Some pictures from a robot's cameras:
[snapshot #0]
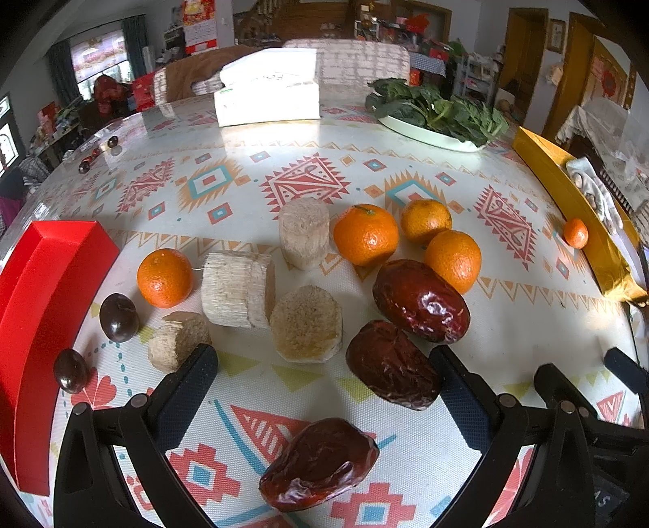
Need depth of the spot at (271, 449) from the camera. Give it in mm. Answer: 87
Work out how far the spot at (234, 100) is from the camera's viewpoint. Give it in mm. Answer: 248
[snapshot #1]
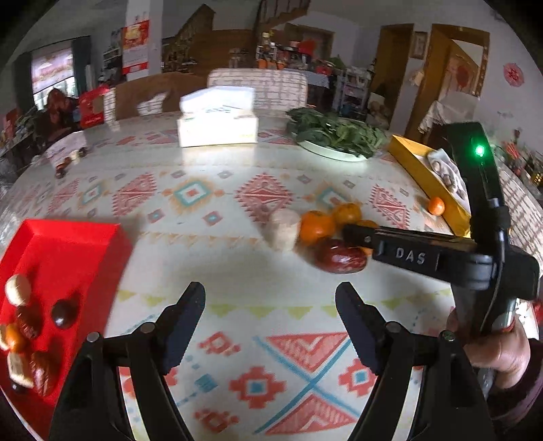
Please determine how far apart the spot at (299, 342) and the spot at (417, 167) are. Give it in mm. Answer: 392
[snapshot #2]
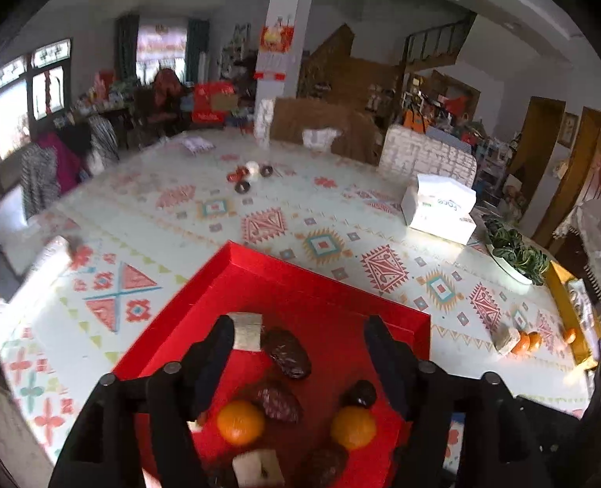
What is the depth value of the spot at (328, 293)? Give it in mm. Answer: 242
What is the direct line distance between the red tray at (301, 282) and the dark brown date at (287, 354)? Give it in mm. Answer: 87
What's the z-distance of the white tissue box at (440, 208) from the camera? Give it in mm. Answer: 371
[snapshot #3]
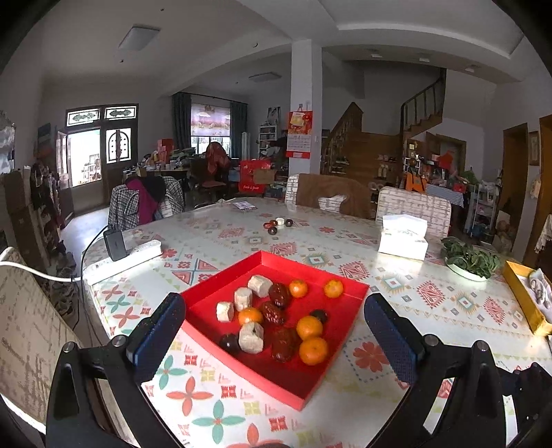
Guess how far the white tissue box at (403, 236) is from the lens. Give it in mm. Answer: 478
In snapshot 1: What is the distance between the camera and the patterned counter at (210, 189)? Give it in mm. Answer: 255
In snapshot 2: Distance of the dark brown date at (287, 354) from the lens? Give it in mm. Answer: 174
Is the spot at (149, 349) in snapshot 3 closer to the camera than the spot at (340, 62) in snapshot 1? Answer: yes
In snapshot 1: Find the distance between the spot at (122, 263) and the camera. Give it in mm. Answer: 158
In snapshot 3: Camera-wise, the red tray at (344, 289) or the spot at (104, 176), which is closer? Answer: red tray at (344, 289)
